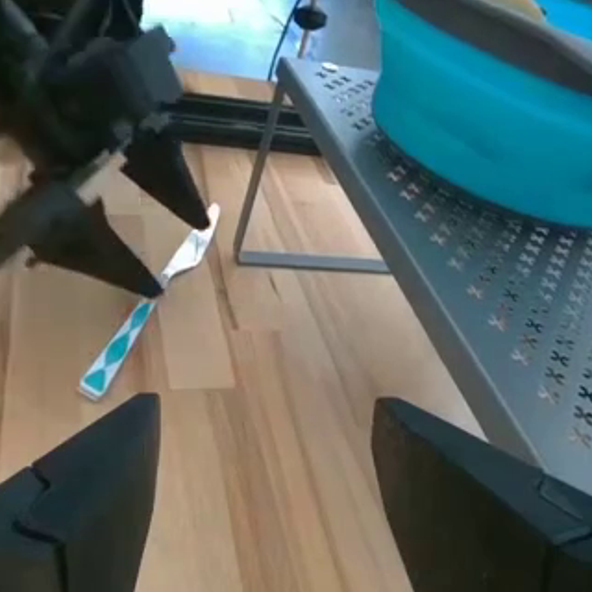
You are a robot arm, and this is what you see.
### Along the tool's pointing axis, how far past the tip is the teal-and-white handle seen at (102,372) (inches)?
8.4 in

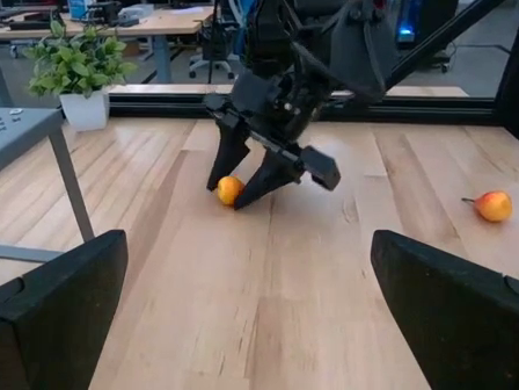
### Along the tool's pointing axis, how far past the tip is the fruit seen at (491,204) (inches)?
9.7 in

